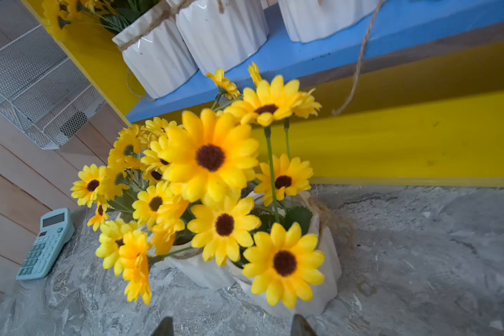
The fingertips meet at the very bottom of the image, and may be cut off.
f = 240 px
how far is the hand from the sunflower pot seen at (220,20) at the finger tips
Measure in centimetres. 25.9 centimetres.
